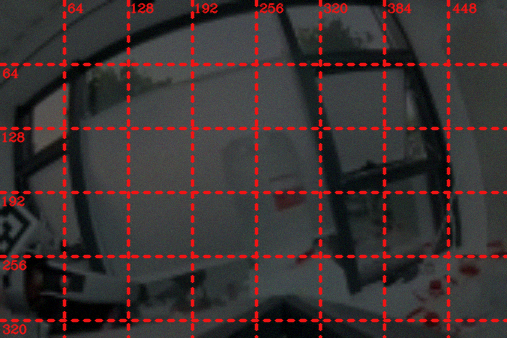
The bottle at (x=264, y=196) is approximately 21.6 cm in width.
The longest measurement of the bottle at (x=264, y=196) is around 42.5 cm.
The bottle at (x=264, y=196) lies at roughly 58.5 cm from the camera.
